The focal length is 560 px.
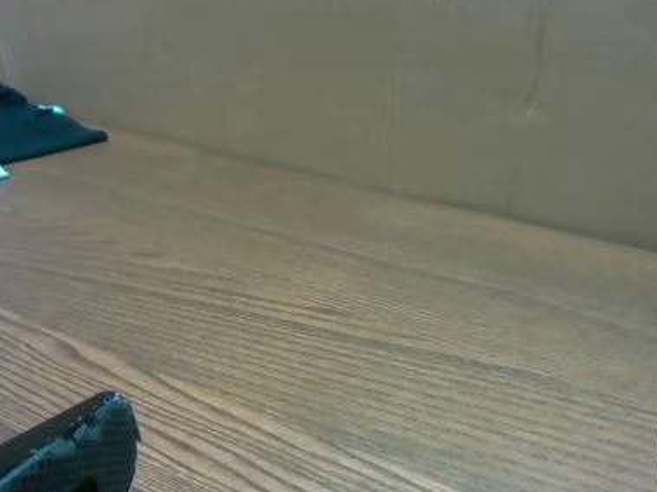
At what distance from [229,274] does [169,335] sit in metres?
0.091

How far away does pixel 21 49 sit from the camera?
2.903 ft

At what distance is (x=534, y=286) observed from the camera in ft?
1.635

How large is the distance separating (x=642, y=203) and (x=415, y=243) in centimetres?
24.3

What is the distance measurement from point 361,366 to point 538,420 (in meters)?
0.124

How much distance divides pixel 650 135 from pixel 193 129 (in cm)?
57.5

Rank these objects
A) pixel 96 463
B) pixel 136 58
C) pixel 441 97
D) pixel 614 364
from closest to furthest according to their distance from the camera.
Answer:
1. pixel 96 463
2. pixel 614 364
3. pixel 441 97
4. pixel 136 58

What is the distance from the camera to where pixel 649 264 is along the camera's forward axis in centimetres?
53.8

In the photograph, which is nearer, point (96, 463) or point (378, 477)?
point (96, 463)

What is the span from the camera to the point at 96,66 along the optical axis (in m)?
0.826

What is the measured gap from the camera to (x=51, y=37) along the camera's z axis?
2.763 ft

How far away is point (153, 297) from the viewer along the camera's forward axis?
0.475 m

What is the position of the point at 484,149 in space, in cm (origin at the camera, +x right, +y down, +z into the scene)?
(17.4, -10.7, 60.4)

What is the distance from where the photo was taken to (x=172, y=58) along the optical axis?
752 millimetres

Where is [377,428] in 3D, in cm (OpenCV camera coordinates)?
(3.1, 11.2, 35.0)

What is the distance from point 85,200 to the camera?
636mm

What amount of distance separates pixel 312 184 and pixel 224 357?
1.090ft

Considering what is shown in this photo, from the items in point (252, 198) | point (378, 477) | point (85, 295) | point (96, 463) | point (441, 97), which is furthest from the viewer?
point (252, 198)

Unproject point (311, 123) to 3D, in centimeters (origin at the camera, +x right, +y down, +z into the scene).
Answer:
(-2.0, -15.1, 69.4)

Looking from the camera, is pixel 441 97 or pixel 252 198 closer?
pixel 441 97

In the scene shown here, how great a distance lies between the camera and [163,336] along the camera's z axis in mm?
429

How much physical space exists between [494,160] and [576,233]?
0.402ft

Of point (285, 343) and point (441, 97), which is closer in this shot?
point (285, 343)
